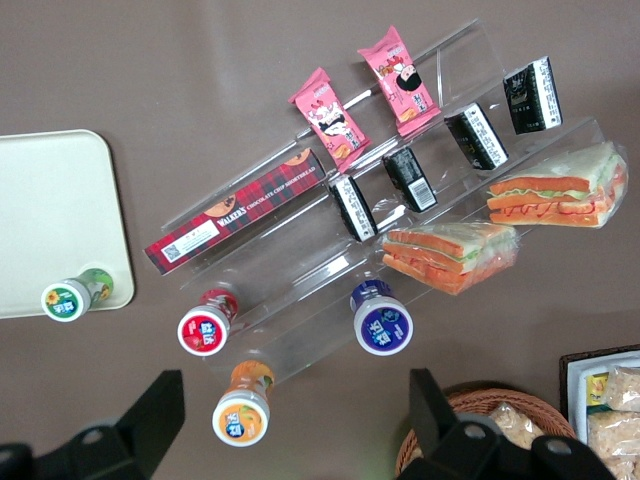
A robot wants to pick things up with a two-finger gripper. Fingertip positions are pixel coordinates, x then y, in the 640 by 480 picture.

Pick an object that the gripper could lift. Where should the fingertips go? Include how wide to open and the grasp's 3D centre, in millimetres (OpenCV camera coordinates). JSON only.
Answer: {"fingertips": [[61, 272], [92, 317]], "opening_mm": 75, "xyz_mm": [-344, 76, 532]}

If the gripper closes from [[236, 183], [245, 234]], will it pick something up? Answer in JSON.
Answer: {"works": true}

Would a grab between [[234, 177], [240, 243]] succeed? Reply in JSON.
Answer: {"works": true}

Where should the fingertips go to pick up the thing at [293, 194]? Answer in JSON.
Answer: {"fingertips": [[224, 189], [251, 231]]}

